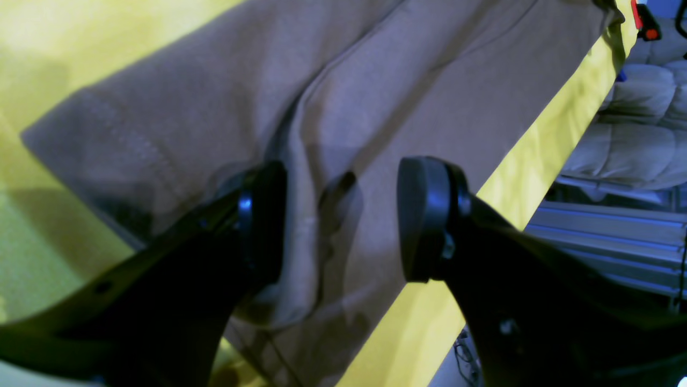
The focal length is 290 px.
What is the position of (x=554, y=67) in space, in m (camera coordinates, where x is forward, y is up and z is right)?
(0.279, 0.125, 0.199)

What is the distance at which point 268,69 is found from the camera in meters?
0.127

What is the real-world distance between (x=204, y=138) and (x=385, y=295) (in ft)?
0.422

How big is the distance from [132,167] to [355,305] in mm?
122

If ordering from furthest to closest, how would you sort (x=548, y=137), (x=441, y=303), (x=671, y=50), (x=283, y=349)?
(x=671, y=50), (x=548, y=137), (x=441, y=303), (x=283, y=349)

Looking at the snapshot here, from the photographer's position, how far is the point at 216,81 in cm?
11.5

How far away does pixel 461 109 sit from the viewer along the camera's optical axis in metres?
0.200

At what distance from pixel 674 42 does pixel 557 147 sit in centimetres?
91.3

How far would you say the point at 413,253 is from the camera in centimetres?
9.0

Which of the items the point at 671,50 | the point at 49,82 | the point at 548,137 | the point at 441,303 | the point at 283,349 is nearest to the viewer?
the point at 49,82

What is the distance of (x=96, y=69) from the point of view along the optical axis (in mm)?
96

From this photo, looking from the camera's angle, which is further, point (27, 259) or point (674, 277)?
point (674, 277)

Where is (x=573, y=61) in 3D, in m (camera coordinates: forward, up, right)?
(0.307, 0.144, 0.239)

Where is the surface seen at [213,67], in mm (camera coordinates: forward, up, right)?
(113, 50, -53)

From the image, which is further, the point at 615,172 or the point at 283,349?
the point at 615,172

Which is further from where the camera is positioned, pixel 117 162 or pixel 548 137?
pixel 548 137

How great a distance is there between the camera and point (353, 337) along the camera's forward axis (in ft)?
0.531

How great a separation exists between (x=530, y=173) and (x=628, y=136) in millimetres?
913

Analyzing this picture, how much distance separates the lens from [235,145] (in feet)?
0.402

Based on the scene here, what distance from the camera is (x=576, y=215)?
33.6 centimetres

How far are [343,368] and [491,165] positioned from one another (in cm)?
17.6

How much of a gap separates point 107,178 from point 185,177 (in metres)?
0.024

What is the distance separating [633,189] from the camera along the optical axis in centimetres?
95.6
